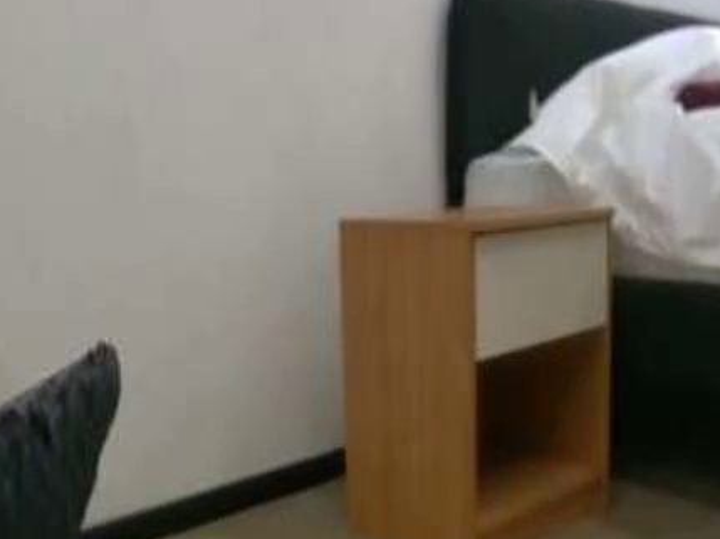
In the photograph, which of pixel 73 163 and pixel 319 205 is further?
pixel 319 205

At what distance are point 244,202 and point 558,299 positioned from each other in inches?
23.77

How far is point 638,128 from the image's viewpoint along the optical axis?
152.7 cm

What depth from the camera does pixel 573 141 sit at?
154.2 cm

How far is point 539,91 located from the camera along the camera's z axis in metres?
1.996

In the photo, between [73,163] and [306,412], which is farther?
[306,412]

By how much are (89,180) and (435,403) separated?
2.086ft

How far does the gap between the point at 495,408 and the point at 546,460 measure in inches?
5.99

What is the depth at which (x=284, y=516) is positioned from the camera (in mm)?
1562

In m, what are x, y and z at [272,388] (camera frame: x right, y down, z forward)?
(-0.169, 0.180, 1.622)

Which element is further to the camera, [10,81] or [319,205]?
[319,205]

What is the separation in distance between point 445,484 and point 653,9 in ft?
4.825

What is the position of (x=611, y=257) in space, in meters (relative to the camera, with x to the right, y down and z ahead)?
(0.471, -0.015, 1.507)

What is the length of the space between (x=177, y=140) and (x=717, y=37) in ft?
3.652

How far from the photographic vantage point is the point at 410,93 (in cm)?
182.5

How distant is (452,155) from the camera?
1895 mm

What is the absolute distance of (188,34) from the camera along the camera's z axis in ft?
4.883

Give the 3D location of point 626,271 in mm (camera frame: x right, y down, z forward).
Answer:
(498, 4, 1500)

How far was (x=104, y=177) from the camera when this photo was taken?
140.1cm

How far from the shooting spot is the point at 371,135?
175.9 cm

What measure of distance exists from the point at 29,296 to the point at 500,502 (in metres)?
0.812
